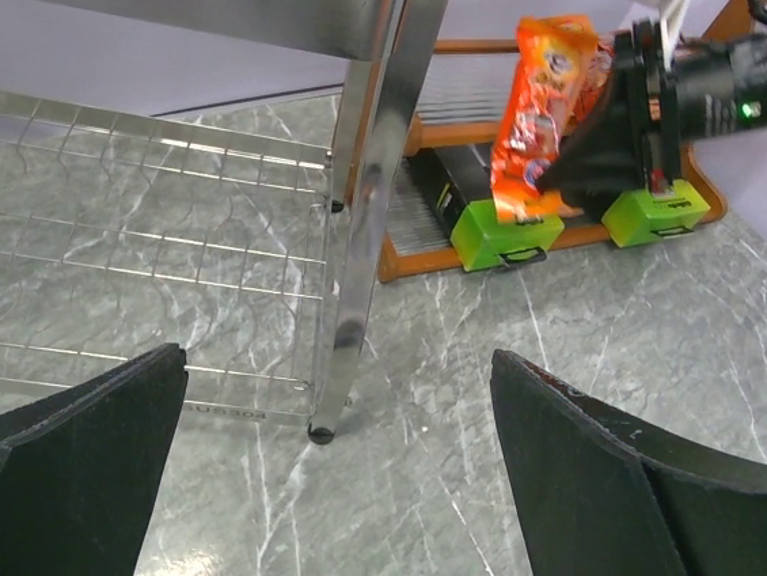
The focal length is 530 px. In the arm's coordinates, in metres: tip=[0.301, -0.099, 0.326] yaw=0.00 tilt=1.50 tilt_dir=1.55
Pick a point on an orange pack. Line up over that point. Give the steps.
Orange pack: pixel (557, 45)
Spot straight below the gripper: (276, 555)
Error right in the image ≈ 0.181 m
Error up in the image ≈ 0.346 m
Image right, in the arm's axes = (cos(yaw), sin(yaw)) = (cos(0.00), sin(0.00)) = (1.000, 0.000)
Image up, in the arm's axes = (-sin(yaw), cos(yaw)) = (0.000, 1.000)
Move = error right * image right + error up * image up = 0.181 * (1.000, 0.000) + 0.346 * (0.000, 1.000) = (0.181, 0.346) m
Goal = tip + move = (0.301, -0.099) + (0.181, 0.346) = (0.482, 0.247) m
Length of the move = sqrt(0.181^2 + 0.346^2) = 0.390 m
Lined up before the move (within 0.02 m)? 0.390 >= 0.02, so no
